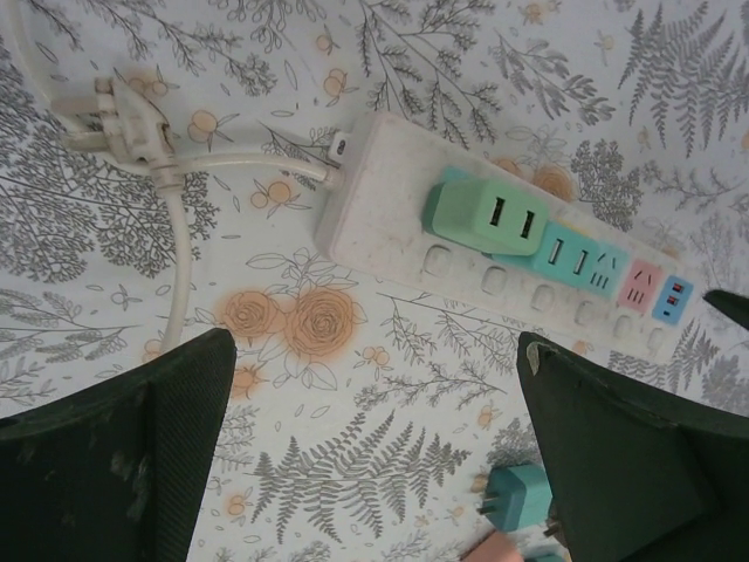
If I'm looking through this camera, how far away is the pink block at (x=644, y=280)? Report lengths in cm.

32.1

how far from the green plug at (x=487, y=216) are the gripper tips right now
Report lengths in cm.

8.3

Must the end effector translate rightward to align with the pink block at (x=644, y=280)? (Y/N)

Y

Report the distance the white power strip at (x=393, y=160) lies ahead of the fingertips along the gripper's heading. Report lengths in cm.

10.7

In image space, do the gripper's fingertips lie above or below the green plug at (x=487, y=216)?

below

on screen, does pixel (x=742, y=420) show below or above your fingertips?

below

